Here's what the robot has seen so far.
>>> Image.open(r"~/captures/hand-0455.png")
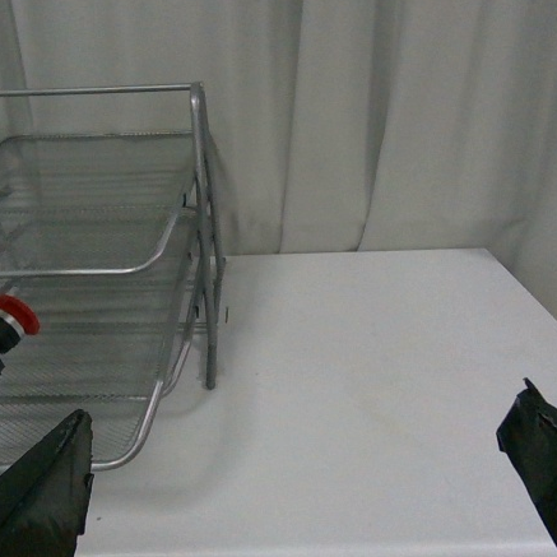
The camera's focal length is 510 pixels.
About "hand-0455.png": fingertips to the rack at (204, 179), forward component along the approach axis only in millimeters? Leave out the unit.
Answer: 390
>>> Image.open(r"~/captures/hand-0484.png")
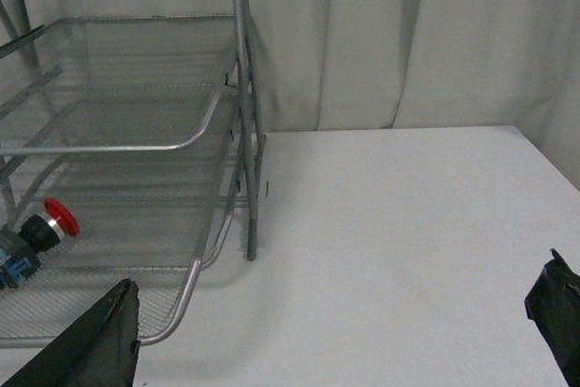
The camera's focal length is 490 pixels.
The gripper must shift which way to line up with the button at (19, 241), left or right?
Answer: left
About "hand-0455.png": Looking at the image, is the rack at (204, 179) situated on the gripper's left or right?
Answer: left
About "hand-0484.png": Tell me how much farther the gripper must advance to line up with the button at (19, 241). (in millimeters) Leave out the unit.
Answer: 197
